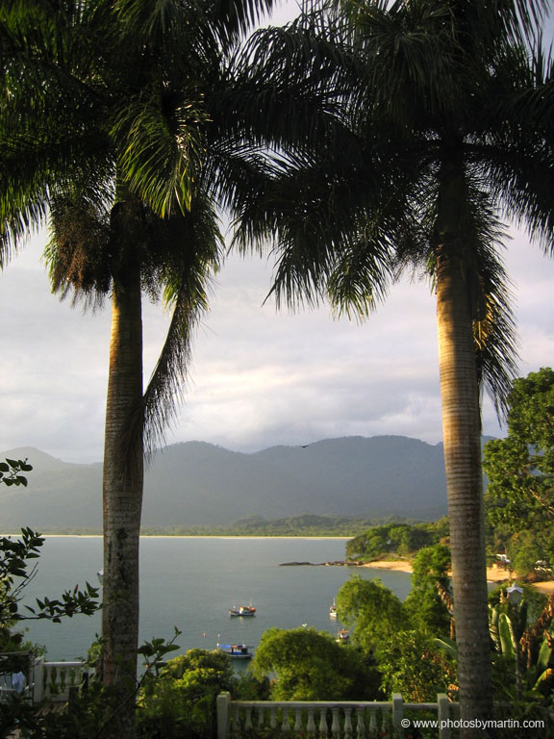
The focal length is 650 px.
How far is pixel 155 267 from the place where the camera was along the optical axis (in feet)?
26.7

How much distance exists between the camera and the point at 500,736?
7293 millimetres

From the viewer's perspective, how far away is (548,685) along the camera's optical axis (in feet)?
29.6

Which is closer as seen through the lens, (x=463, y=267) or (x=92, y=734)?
(x=92, y=734)

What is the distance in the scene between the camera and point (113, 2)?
686cm

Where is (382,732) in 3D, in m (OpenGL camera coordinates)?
(1.35, -4.66, -8.33)

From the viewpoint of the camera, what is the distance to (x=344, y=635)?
183ft

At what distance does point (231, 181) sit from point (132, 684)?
20.8 feet

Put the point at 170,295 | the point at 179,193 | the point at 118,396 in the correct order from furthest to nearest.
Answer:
the point at 170,295, the point at 118,396, the point at 179,193

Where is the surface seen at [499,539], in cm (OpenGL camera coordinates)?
(2316, -1766, -6756)

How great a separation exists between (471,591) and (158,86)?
6.30 meters

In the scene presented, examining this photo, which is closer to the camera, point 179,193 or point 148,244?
point 179,193

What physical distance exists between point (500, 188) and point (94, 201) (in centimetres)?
511

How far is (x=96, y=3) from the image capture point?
22.4ft

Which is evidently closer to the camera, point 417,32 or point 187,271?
point 417,32

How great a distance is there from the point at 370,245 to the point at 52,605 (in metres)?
6.67

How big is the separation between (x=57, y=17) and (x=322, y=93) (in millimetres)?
2838

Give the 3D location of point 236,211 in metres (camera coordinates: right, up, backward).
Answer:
(-0.50, 1.94, -7.96)

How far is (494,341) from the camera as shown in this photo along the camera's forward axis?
29.2 ft

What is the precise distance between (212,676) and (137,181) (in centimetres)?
971

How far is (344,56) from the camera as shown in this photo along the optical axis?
7.12m

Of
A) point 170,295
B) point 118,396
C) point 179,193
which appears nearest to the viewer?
point 179,193

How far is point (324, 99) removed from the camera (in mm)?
7305
